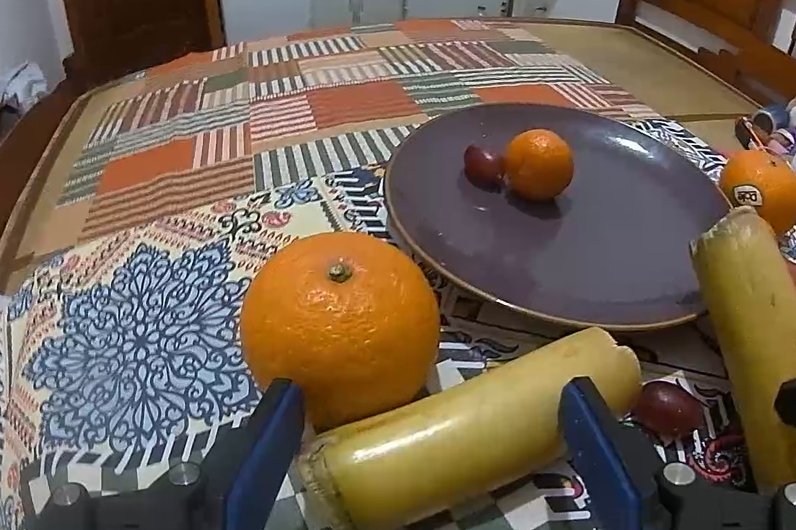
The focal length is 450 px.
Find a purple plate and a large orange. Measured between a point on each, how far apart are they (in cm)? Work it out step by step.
Purple plate: pixel (600, 256), depth ≈ 20.5 cm
Large orange: pixel (340, 314), depth ≈ 12.3 cm
Offset in the image plane ≈ 10.9 cm
Depth offset = 20.5 - 12.3 = 8.2 cm
Total distance = √(offset in the image plane² + depth offset²) = √(10.9² + 8.2²) = 13.6 cm
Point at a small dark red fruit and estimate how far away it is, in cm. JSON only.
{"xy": [484, 168], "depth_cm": 23.7}
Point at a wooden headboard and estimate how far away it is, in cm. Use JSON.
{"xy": [768, 5], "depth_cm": 86.8}
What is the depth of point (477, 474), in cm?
11.4
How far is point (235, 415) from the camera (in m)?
0.150
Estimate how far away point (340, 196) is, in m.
0.249
